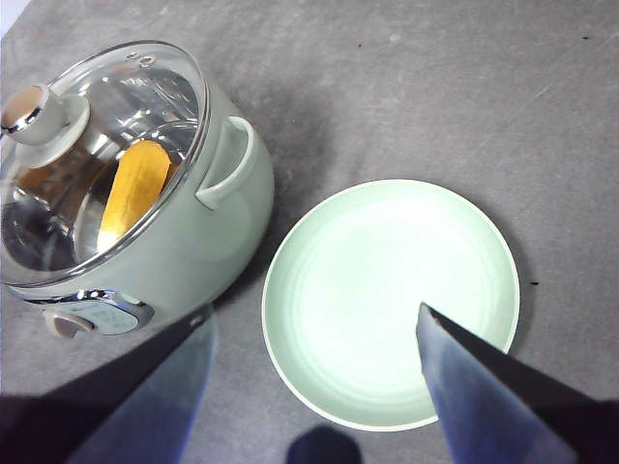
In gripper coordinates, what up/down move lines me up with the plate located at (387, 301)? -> The gripper should go 4.2 inches down.
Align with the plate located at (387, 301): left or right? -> Looks like right.
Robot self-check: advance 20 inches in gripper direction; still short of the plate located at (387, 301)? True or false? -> false
